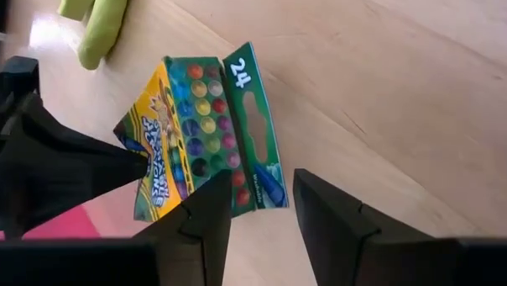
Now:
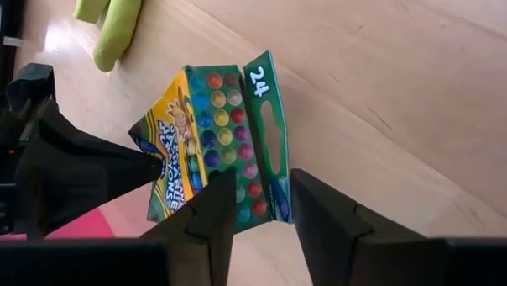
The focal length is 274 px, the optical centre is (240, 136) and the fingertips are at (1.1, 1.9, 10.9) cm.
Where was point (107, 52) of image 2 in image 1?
[91, 50]
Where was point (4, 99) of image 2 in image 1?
out of view
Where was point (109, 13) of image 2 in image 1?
[94, 11]
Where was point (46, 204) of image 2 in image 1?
[27, 201]
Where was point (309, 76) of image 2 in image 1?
[286, 78]
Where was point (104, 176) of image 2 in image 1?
[89, 173]
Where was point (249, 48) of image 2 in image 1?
[230, 48]
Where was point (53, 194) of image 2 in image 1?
[35, 191]
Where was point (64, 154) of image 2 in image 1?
[47, 149]
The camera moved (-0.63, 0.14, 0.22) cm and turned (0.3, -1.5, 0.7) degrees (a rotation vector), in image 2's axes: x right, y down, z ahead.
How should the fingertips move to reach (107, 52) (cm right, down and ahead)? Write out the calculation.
In image 1: (91, 50)
Lens distortion: small
Corrected for the turn = (91, 50) rotated by (-0.3, 1.5, -0.7) degrees = (99, 54)
Parallax in x = 99 - 107 = -8 px, too small to triangulate
Depth by eye ~ 21.0 cm
Right of the camera = (x - centre x) * depth / focal length = (107 - 240) * 21.0 / 274 = -10.2 cm
Down from the camera = (y - centre y) * depth / focal length = (52 - 136) * 21.0 / 274 = -6.4 cm
From the fingertips = (right, down, depth) - fingertips = (-10.2, -6.4, 21.0) - (1.1, 1.9, 10.9) = (-11.3, -8.3, 10.1) cm
Between the fingers? no
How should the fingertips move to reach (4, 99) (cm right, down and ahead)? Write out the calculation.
In image 1: out of view, so can't triangulate
Depth by eye ~ 15.2 cm
Right of the camera ~ -13.3 cm
Down from the camera ~ -2.1 cm
From the fingertips = (right, down, depth) - fingertips = (-13.3, -2.1, 15.2) - (1.1, 1.9, 10.9) = (-14.4, -4.0, 4.3) cm
Between the fingers? no
